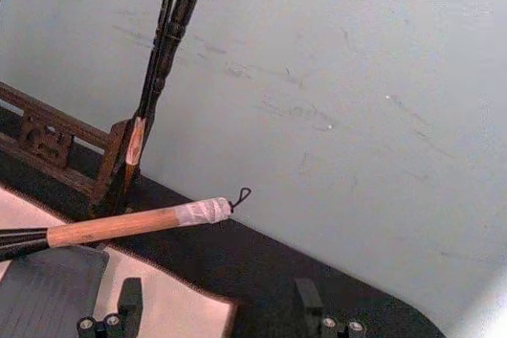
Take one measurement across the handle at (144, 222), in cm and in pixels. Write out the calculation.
Actual size ≈ 11.5 cm
Edges: (47, 240), (229, 207)
Size in pixels = sqrt((229 - 47)^2 + (240 - 207)^2) = 185 px
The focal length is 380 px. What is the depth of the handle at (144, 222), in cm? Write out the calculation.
Distance = focal length * actual size / size in pixels = 380 * 11.5 / 185 = 23.6 cm
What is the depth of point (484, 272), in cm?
42.0
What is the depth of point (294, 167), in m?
0.437
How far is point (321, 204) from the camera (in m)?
0.444
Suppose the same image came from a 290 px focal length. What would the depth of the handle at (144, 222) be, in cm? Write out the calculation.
Distance = focal length * actual size / size in pixels = 290 * 11.5 / 185 = 18.0 cm
